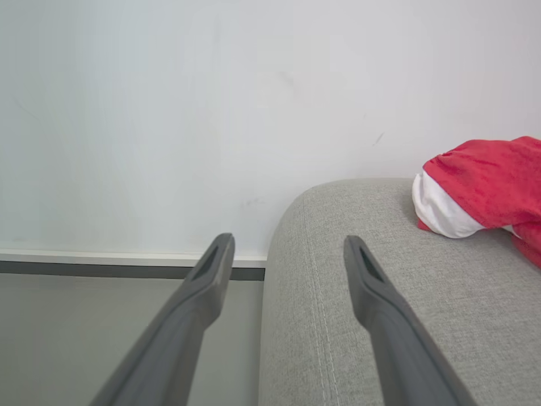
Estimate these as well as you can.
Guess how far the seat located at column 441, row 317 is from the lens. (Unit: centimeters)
roughly 16.3 centimeters
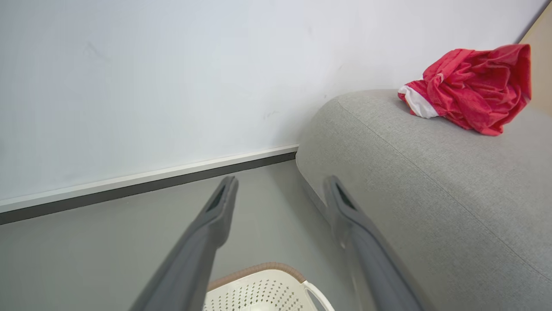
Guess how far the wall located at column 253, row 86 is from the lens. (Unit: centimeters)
roughly 53.6 centimeters
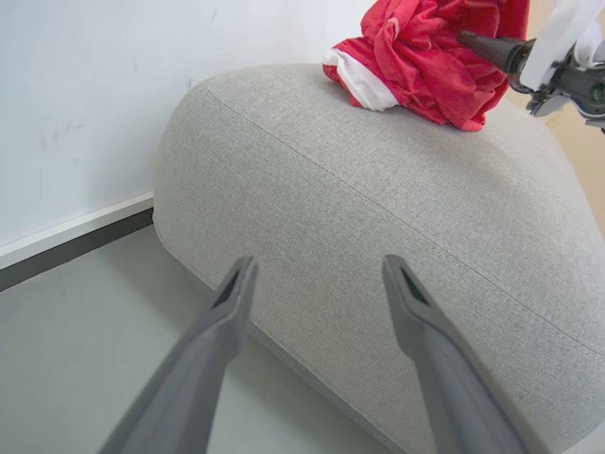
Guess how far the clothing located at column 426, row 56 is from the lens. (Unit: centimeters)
roughly 33.9 centimeters
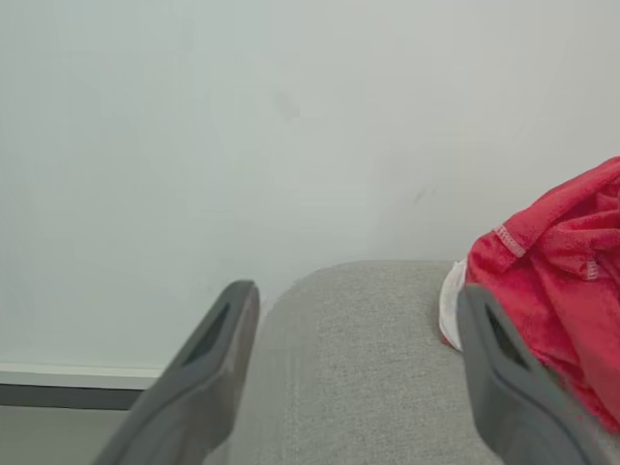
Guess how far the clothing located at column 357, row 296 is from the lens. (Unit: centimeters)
roughly 39.1 centimeters
